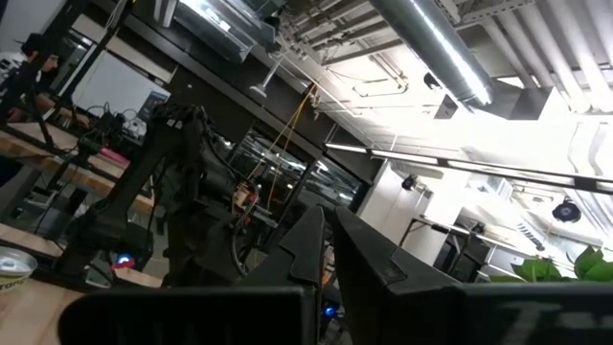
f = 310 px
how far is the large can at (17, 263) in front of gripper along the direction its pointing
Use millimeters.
193 millimeters
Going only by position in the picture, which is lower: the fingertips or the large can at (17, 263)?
the large can at (17, 263)
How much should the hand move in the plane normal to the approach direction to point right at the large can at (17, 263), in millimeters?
333 millimeters to the left / 162 millimeters down
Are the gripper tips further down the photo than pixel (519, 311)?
no
